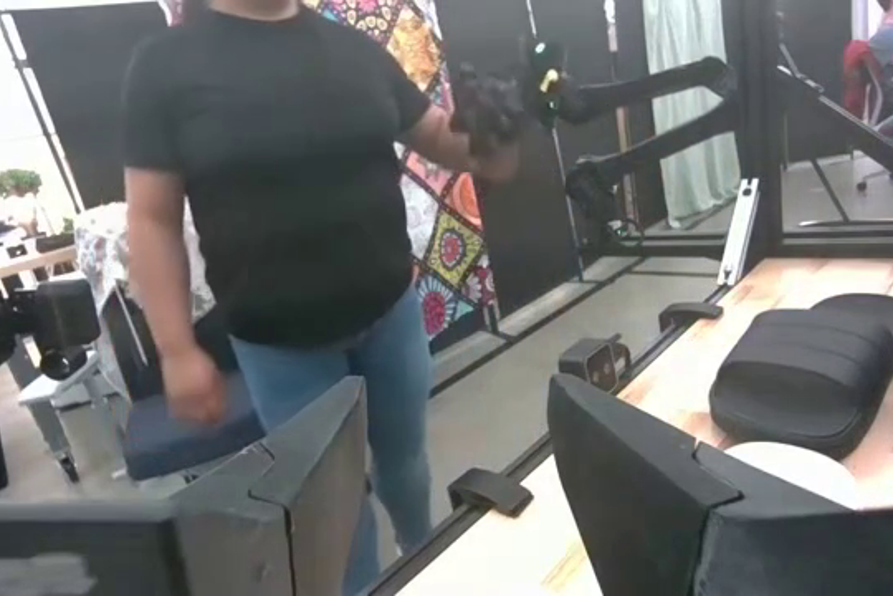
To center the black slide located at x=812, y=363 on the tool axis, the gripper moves 26.6 cm to the right and 11.3 cm down.
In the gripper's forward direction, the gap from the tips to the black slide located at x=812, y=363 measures 23.1 cm.
